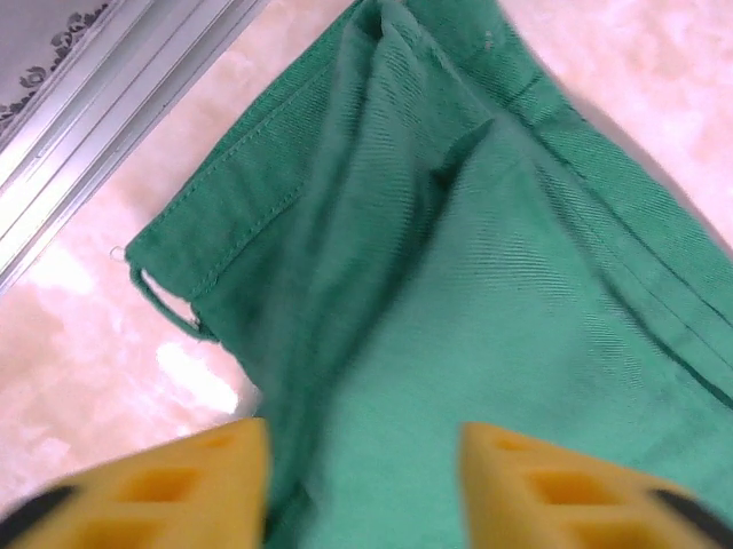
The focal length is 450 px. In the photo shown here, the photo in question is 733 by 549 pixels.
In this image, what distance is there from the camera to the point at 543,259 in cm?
21.4

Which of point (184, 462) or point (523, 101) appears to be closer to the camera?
point (184, 462)

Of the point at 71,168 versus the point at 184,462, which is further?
the point at 71,168

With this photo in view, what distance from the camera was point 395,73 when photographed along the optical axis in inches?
7.36

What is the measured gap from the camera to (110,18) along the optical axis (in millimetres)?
193

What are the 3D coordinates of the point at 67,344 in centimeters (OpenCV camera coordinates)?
(-14.1, 3.2, 21.6)

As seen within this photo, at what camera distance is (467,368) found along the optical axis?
0.215 m

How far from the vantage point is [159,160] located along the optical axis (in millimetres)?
205

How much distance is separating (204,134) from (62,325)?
11.4cm

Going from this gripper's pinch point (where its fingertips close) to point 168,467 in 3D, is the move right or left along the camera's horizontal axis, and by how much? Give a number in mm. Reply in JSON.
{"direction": "left", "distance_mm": 31}

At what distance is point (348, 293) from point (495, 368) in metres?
0.084

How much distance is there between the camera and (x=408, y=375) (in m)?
0.204

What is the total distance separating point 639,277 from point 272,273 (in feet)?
0.606

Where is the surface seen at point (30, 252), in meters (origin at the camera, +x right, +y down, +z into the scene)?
(-0.152, -0.012, 0.207)

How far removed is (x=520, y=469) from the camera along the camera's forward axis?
0.070m

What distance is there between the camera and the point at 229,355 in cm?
22.3

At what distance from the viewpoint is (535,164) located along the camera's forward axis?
20.8cm

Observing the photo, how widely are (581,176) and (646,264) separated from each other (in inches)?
2.31

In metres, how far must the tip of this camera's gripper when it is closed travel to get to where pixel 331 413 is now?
0.111

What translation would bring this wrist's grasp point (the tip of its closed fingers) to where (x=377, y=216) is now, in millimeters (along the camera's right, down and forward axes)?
(7, -61, 99)

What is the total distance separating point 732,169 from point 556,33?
0.389 ft

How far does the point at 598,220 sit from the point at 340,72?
0.141 m

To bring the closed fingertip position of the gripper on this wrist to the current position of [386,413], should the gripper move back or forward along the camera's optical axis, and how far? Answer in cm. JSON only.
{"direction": "forward", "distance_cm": 11.0}

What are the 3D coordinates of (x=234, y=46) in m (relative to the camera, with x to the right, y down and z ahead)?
(-0.055, -0.103, 0.199)

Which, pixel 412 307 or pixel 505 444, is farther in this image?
pixel 412 307
